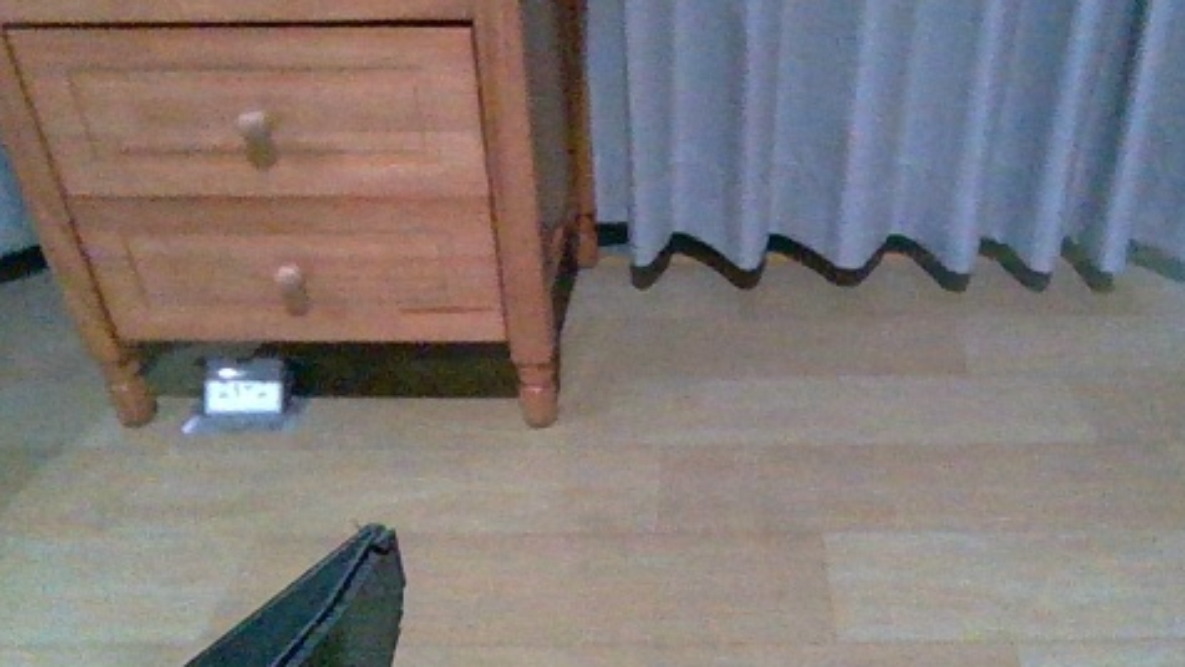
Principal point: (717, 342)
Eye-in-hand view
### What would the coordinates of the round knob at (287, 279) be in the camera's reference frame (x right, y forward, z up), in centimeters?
-38.2, 87.8, 5.6

